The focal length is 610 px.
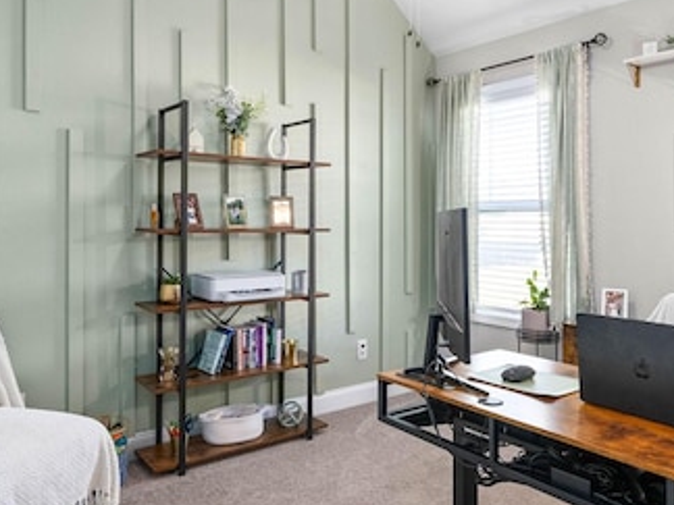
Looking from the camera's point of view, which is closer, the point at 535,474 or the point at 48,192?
the point at 535,474

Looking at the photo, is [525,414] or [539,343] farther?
[539,343]

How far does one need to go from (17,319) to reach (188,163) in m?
1.18

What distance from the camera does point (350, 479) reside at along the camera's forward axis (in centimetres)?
323

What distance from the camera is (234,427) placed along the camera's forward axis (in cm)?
359

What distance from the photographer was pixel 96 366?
3432mm

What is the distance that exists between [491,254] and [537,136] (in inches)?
36.6

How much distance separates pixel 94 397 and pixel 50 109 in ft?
5.18

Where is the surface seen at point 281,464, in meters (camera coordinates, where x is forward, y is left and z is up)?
(3.43, 0.30, -1.16)

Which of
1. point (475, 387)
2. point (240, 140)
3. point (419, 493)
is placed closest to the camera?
point (475, 387)

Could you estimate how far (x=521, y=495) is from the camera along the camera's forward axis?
300cm

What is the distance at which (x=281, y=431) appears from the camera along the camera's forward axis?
3842 mm

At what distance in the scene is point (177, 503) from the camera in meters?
2.97

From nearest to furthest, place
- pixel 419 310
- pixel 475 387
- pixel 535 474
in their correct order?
pixel 535 474 → pixel 475 387 → pixel 419 310

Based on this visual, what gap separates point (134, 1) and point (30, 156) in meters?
1.07

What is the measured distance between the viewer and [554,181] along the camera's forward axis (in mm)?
3897

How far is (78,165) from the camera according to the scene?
10.8ft

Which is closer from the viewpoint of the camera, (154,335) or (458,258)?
(458,258)

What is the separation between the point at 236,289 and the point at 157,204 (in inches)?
27.2

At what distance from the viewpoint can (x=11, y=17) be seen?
3.08 metres

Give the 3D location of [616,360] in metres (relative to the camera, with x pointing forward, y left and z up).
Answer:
(1.61, -0.74, -0.28)

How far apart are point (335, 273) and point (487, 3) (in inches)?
85.9

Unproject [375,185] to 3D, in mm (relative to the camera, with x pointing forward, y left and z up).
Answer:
(4516, -294, 506)
